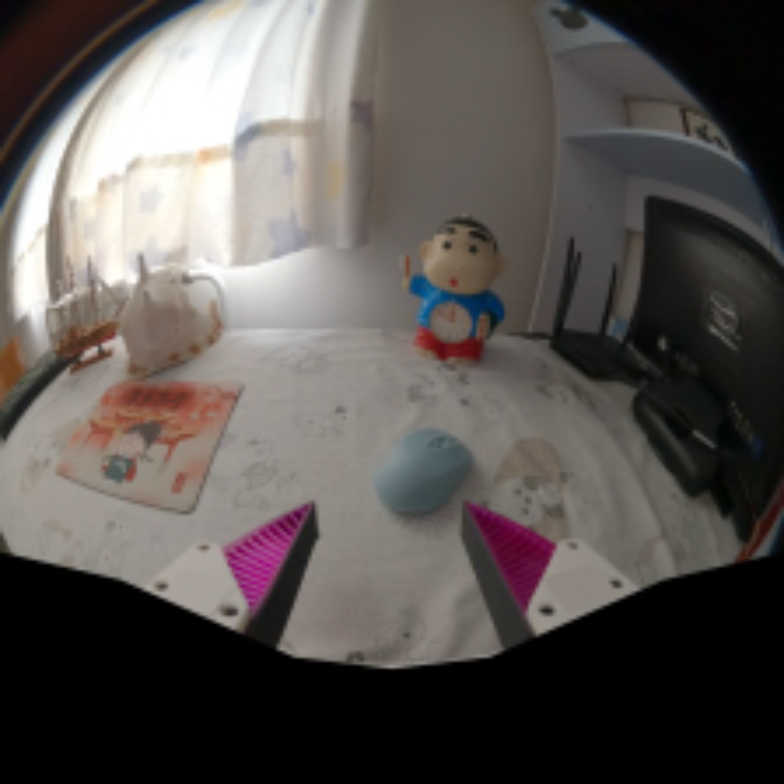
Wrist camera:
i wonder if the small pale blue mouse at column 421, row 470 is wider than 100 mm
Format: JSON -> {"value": false}
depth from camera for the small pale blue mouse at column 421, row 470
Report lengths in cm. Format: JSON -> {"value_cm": 23.1}
